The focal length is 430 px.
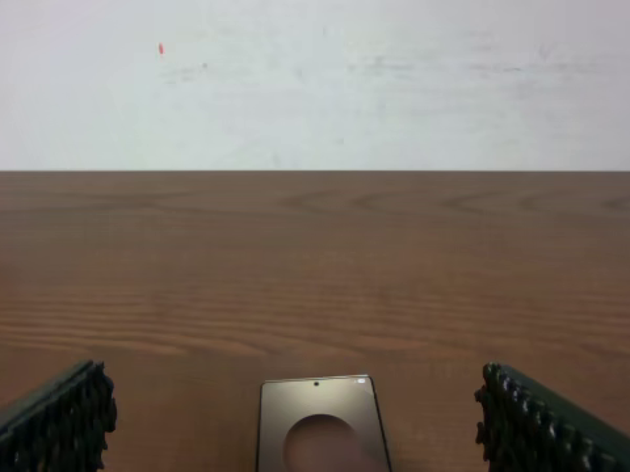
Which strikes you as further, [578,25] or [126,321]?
[578,25]

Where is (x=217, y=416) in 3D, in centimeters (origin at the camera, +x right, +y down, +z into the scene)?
(-6.5, 11.9, 27.8)

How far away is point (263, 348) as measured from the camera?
32.9cm

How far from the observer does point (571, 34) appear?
1.775 feet

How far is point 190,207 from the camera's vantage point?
20.74 inches

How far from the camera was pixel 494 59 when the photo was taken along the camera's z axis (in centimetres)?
55.5

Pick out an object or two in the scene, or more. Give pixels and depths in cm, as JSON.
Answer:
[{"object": "phone", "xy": [319, 422], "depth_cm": 26.7}, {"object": "white wall", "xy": [302, 79], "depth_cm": 56.7}]

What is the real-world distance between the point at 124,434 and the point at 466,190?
483 mm

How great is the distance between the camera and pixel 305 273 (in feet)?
1.35

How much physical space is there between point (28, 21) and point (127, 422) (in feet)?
1.78

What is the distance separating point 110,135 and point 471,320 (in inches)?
21.38

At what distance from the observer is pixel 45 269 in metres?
0.41

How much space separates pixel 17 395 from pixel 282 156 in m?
0.43

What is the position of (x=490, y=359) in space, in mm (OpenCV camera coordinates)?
(131, 93, 321)

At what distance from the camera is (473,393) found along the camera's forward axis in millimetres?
295

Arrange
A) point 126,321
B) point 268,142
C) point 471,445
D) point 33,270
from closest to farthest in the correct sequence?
1. point 471,445
2. point 126,321
3. point 33,270
4. point 268,142

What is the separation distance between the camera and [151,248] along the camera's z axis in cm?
44.9

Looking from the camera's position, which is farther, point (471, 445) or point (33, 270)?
point (33, 270)
